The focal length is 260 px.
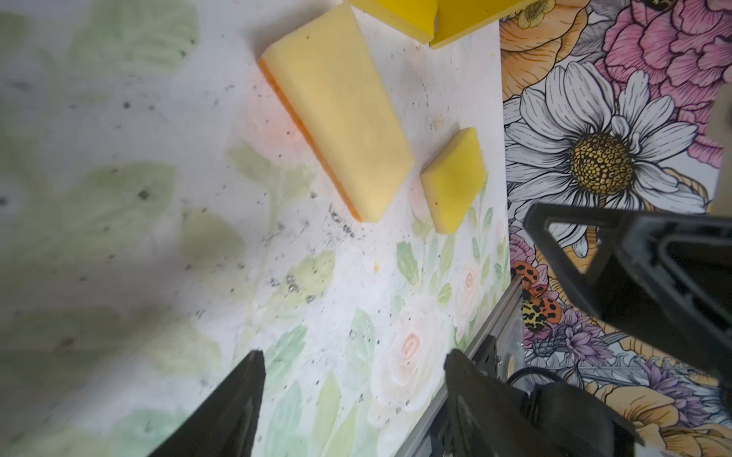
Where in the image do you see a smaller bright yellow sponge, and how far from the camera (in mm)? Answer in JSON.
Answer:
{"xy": [454, 180], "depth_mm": 276}

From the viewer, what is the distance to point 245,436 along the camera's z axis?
3.19 inches

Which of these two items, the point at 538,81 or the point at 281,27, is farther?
the point at 538,81

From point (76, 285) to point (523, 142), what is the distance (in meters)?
0.631

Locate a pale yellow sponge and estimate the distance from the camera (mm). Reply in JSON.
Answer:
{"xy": [336, 114], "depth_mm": 157}

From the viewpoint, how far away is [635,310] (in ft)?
0.479

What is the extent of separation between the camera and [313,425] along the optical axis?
170 millimetres

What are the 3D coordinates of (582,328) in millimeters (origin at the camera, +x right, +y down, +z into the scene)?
(454, 204, 515)

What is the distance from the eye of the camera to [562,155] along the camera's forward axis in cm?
47.9

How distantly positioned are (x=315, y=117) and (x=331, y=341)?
0.453 feet

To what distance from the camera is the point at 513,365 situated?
0.509 m

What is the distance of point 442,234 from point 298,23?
232 mm

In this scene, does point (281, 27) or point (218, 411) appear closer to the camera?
point (218, 411)

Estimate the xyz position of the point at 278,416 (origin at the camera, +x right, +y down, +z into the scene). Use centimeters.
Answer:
(-4.6, 10.9, 15.2)

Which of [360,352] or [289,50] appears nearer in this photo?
[289,50]

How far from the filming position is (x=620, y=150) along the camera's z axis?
1.400 ft

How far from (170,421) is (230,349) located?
0.033 meters

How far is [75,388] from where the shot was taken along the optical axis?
9.4cm

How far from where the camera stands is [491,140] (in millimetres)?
413
